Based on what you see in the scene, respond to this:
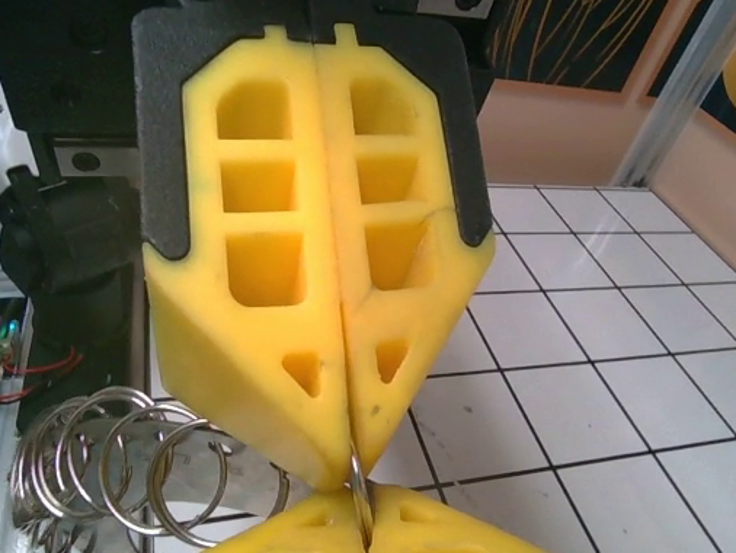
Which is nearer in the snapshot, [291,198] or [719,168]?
[291,198]

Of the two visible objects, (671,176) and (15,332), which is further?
(671,176)

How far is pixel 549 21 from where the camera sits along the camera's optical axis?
2.386ft

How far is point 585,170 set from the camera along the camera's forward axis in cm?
90.0

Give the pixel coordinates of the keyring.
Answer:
[357, 473]

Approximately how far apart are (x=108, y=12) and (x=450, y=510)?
9.7 cm

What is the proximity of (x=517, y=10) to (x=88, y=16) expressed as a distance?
2.316ft

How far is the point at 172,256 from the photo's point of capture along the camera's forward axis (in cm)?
7.2

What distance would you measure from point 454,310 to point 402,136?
0.027m

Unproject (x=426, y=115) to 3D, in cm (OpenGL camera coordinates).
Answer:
(0.9, 2.5, -9.0)

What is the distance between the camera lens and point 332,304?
0.076 metres

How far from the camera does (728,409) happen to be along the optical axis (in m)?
0.539

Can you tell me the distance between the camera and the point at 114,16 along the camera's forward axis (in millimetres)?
99

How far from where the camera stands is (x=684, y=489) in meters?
0.458

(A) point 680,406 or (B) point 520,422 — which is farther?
(A) point 680,406

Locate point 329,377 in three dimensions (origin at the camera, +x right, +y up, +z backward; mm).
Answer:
(-5, -13, -74)

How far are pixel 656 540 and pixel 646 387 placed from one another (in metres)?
0.159

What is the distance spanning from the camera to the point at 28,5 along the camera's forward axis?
0.093 m
